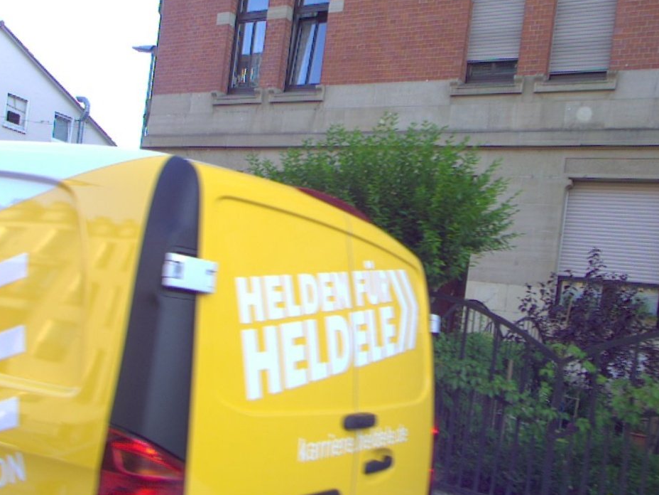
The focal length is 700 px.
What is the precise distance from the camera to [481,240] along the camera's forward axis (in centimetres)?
503

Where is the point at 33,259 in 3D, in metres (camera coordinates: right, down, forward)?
(-0.63, 0.02, 1.48)

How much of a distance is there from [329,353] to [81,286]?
2.33 ft

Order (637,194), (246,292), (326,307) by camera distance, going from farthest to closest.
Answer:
(637,194) → (326,307) → (246,292)

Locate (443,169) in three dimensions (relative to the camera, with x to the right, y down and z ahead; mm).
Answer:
(877, -566, 5509)

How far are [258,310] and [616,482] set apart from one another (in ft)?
12.0

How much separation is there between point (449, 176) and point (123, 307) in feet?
11.5

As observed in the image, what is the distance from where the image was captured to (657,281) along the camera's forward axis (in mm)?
9963

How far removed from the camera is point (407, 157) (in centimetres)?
521

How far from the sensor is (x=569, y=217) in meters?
10.7

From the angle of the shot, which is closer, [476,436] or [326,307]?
[326,307]

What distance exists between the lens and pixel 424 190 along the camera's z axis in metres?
5.04

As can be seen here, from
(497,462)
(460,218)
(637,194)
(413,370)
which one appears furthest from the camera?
(637,194)

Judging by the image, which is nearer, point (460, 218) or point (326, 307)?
point (326, 307)

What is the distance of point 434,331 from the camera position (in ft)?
9.02

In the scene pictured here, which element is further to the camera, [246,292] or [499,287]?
[499,287]

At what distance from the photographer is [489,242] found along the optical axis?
16.0 feet

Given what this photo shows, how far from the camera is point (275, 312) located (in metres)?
1.76

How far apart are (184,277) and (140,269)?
0.17 meters

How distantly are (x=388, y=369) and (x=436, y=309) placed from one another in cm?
50

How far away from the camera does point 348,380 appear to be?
6.74 feet

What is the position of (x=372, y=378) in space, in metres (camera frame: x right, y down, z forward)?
(0.14, 0.40, 2.20)

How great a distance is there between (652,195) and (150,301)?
10.1 m
